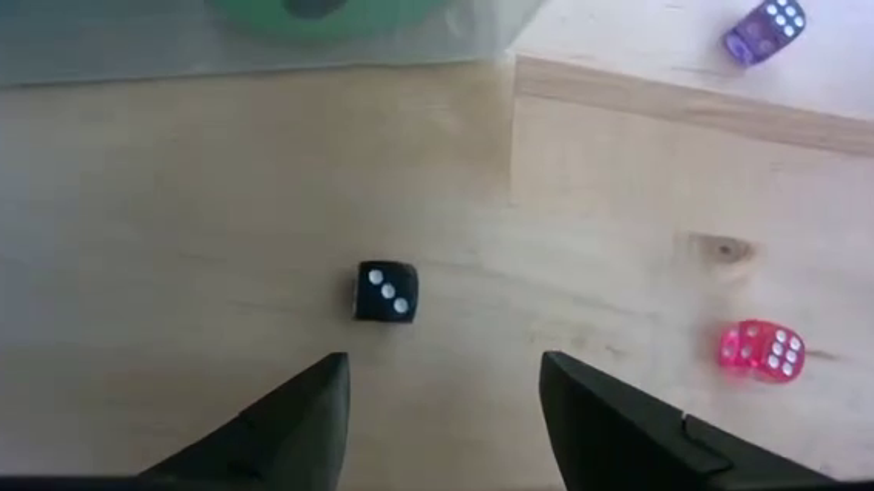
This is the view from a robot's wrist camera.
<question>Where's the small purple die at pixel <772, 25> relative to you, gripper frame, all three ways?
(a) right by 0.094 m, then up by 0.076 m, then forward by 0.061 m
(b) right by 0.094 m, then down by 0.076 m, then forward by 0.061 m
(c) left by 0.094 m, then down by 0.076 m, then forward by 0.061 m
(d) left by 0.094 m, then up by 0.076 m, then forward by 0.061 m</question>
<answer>(a)</answer>
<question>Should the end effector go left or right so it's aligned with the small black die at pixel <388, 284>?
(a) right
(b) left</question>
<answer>(b)</answer>
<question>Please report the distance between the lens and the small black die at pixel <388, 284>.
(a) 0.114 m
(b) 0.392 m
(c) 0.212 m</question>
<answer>(a)</answer>
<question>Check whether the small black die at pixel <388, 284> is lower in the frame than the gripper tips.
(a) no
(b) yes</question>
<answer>(a)</answer>
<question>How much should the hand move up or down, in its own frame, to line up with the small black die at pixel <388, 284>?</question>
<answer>up by 0.016 m</answer>
